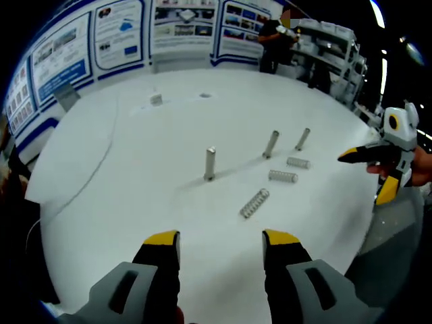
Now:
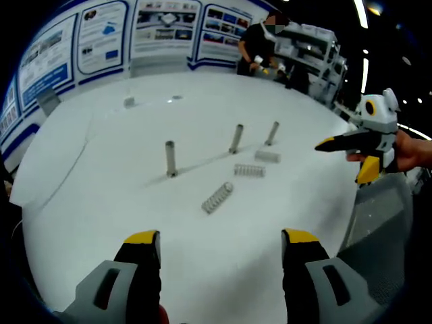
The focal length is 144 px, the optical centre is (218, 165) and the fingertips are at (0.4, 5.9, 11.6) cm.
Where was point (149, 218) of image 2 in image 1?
[185, 222]
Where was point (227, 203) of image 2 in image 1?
[263, 208]
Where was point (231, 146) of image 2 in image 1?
[265, 151]
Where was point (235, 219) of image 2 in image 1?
[270, 224]
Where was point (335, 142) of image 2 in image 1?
[358, 154]
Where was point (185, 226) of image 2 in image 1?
[223, 231]
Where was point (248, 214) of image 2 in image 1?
[281, 220]
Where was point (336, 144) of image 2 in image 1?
[358, 155]
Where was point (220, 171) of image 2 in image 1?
[255, 177]
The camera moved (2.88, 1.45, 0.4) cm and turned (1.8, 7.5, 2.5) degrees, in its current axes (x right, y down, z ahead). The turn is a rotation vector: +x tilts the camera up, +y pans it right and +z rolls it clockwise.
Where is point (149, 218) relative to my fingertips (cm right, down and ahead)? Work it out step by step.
Same point in image 1: (185, 222)
Lens distortion: too large to triangulate
Depth ~ 15.7 cm
Right of the camera ~ -8.7 cm
Down from the camera ~ 6.7 cm
From the fingertips = (right, down, depth) - fingertips = (-8.7, 6.7, 15.7) - (0.4, 5.9, 11.6) = (-9.1, 0.8, 4.1) cm
Between the fingers? no
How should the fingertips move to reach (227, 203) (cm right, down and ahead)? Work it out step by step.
Same point in image 1: (263, 208)
Lens distortion: too large to triangulate
Depth ~ 19.3 cm
Right of the camera = (x - centre x) * depth / focal length = (227 - 218) * 19.3 / 144 = 1.2 cm
Down from the camera = (y - centre y) * depth / focal length = (203 - 165) * 19.3 / 144 = 5.1 cm
From the fingertips = (right, down, depth) - fingertips = (1.2, 5.1, 19.3) - (0.4, 5.9, 11.6) = (0.8, -0.8, 7.7) cm
Between the fingers? no
